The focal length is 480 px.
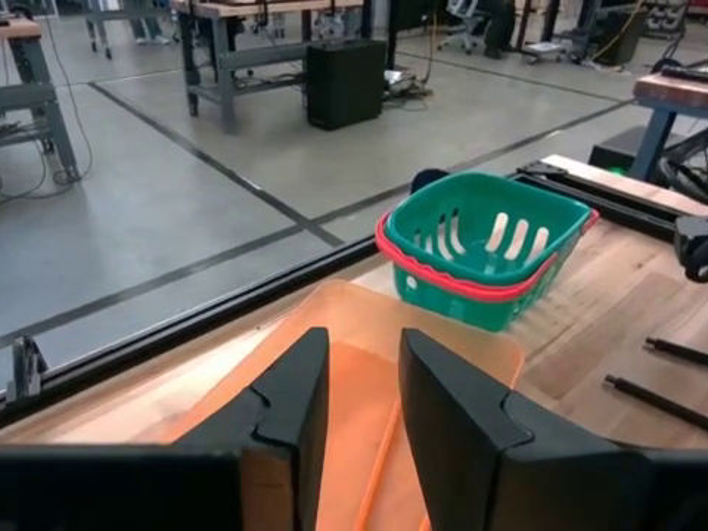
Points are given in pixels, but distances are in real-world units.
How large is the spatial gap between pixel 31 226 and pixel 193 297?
3.758ft

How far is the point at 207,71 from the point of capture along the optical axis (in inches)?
162.61

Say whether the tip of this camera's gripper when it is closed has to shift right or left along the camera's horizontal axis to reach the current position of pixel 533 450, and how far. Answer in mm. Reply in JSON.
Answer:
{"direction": "right", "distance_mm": 17}

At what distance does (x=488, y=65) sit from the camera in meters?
5.338

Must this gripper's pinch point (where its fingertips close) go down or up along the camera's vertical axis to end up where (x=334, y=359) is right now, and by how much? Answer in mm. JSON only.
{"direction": "down", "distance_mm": 69}

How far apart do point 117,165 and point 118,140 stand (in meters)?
0.499

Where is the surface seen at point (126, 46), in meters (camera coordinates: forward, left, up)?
(5.305, 2.608, 2.506)

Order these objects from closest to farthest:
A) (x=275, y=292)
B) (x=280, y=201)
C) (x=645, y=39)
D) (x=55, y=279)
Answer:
(x=275, y=292) < (x=55, y=279) < (x=280, y=201) < (x=645, y=39)

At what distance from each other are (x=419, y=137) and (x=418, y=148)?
215 millimetres

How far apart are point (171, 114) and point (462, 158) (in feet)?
7.891

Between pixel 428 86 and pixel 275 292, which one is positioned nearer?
pixel 275 292

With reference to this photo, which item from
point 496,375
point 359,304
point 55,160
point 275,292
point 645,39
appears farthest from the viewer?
point 645,39

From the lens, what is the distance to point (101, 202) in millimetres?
2574

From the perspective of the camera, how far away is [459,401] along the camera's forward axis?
0.232ft

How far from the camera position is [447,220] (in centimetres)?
60.3

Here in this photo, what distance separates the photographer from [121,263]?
2.101 meters

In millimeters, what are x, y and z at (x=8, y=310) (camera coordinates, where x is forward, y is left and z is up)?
(1805, 1373, -178)

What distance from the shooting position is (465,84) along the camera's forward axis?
4.879 meters

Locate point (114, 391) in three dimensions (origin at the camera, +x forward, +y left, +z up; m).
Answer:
(0.409, 0.213, -0.112)

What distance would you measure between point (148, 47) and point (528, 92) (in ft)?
13.472

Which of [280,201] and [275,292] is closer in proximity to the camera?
[275,292]

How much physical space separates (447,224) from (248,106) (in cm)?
387.6

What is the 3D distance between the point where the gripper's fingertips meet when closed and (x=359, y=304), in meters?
0.343

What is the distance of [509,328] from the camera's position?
1.665ft

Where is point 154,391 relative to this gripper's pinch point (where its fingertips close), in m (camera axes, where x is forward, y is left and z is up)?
(0.302, 0.181, -0.092)

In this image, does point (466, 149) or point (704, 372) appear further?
point (466, 149)

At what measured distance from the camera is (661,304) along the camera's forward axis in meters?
0.554
